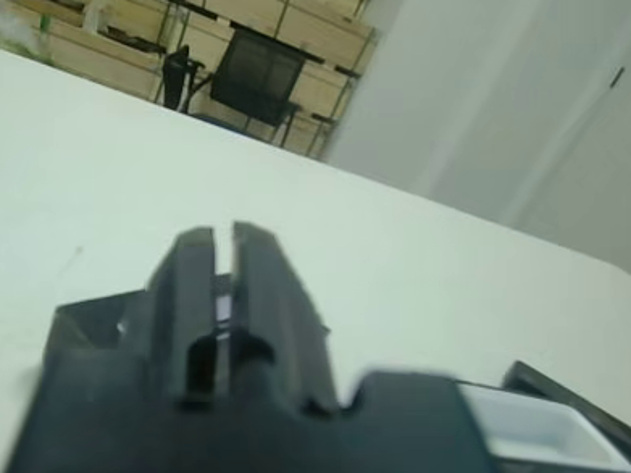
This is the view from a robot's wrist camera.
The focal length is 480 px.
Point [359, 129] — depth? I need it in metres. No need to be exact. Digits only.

2.96

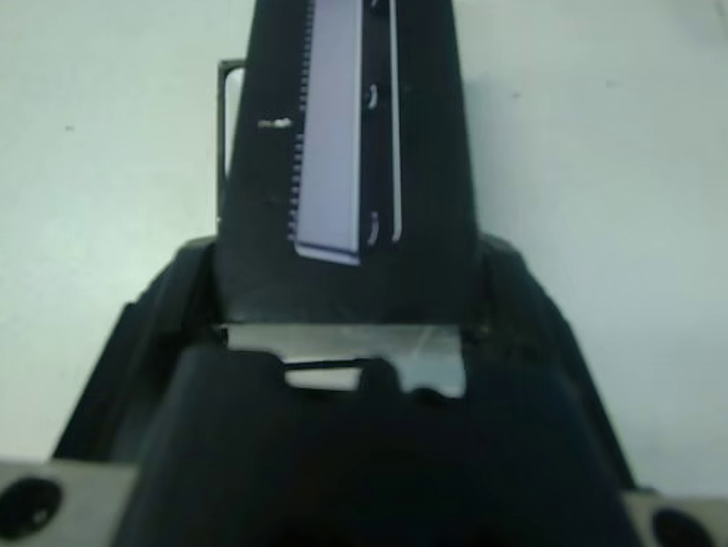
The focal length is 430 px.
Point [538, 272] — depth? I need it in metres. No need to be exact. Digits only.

0.16

